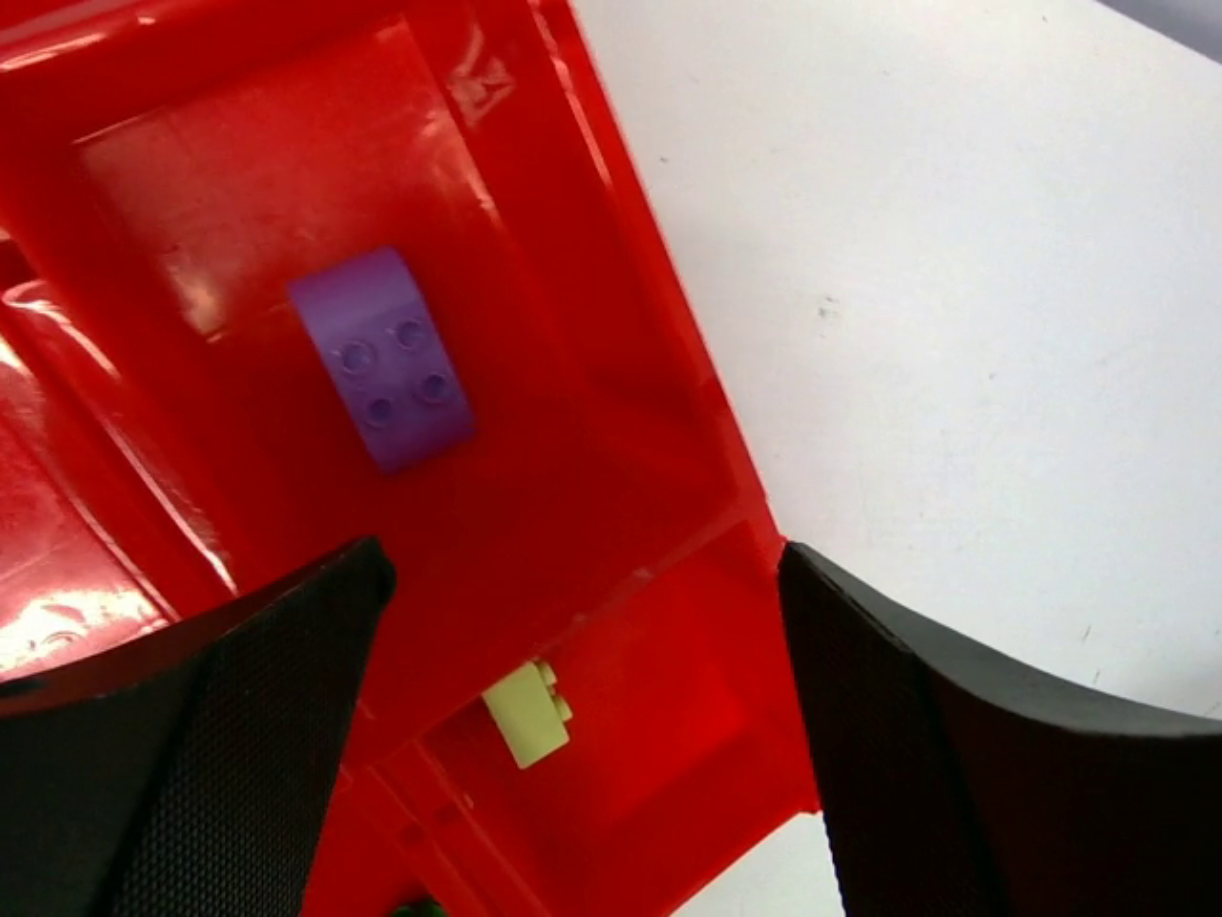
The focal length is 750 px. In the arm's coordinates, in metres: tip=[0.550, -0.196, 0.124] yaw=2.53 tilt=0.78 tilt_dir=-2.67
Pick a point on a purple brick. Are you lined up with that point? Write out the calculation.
Purple brick: pixel (363, 310)
Spot straight below the gripper: (459, 456)
Offset right in the image ≈ -0.029 m
Offset up in the image ≈ 0.047 m
Image right, in the arm's axes = (cos(yaw), sin(yaw)) = (cos(2.53), sin(2.53)) = (-0.819, 0.574)
Image up, in the arm's axes = (-sin(yaw), cos(yaw)) = (-0.574, -0.819)
Move = offset right × image right + offset up × image up = -0.029 × (-0.819, 0.574) + 0.047 × (-0.574, -0.819) = (-0.003, -0.055) m
Goal = tip + move = (0.550, -0.196) + (-0.003, -0.055) = (0.547, -0.251) m
Distance to move = √((-0.003)² + (-0.055)²) = 0.055 m
Lined up (within 0.02 m)? 0.055 ≥ 0.02, so no
